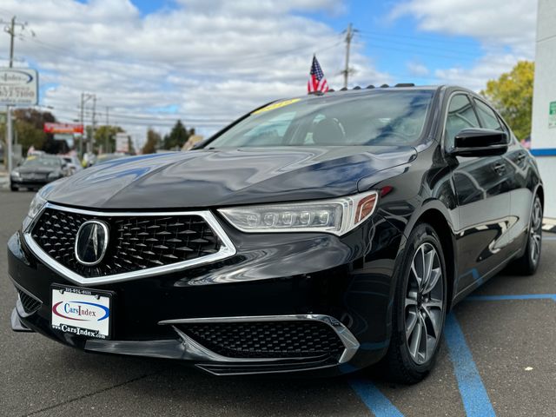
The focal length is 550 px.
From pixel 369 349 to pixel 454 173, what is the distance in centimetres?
124

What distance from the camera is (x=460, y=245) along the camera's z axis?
2.95 meters

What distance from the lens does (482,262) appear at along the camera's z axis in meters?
3.45

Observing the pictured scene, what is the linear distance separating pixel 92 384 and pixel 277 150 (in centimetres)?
149

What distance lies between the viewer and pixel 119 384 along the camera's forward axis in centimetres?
260

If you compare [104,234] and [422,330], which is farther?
[422,330]

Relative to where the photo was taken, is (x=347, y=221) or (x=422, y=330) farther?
(x=422, y=330)

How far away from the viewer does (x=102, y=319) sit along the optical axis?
7.19ft

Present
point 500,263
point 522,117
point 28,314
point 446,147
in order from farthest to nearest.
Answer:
point 522,117
point 500,263
point 446,147
point 28,314

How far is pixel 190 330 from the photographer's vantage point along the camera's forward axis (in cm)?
214

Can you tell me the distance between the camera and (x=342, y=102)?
12.2ft

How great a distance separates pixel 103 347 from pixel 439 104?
231 centimetres

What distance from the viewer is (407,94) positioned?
140 inches

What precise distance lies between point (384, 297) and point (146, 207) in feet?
3.33

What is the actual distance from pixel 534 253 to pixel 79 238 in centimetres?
415

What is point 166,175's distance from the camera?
8.26 feet

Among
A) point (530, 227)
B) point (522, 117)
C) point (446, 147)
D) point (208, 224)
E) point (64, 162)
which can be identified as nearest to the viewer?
point (208, 224)

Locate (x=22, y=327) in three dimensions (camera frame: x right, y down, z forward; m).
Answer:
(-1.23, 0.57, 2.64)

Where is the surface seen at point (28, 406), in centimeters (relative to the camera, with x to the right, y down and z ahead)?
(-108, 85, 238)

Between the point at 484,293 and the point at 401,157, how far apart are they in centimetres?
224

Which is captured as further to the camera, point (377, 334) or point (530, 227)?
point (530, 227)

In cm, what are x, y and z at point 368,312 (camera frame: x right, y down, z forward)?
(35, 40, 214)

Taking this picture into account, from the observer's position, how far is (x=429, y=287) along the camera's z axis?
268cm
